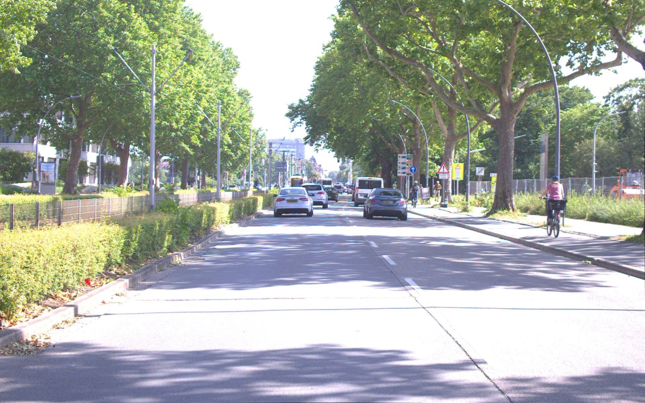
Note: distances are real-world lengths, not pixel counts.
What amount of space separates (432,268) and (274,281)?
425 centimetres

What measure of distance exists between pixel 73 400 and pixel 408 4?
4372 cm

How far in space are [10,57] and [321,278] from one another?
43109 millimetres

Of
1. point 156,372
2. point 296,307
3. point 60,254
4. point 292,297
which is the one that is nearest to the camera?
point 156,372

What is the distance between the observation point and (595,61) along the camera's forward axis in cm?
5186

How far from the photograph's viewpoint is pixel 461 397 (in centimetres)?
836

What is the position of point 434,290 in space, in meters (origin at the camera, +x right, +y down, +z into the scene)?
(1.67, 1.36, 16.85)

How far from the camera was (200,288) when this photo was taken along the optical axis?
683 inches

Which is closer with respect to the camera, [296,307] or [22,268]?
[22,268]

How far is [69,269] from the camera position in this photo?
1370 centimetres

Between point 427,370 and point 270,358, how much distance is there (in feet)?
4.58

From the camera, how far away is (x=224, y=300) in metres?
15.6

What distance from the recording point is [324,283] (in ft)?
59.0

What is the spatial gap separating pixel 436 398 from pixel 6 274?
459cm

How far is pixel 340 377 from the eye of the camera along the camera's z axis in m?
9.35

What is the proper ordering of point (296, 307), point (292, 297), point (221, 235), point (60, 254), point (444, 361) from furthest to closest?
1. point (221, 235)
2. point (292, 297)
3. point (296, 307)
4. point (60, 254)
5. point (444, 361)

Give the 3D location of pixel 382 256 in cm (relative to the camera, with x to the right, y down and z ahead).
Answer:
(133, 126, 2477)

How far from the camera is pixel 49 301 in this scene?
13.0 meters

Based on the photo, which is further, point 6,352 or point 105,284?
point 105,284

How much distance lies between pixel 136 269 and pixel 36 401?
426 inches

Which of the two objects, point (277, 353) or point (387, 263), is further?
point (387, 263)

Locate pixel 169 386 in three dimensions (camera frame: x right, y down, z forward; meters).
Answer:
(-1.16, 1.44, 8.83)

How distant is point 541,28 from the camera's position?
43914mm
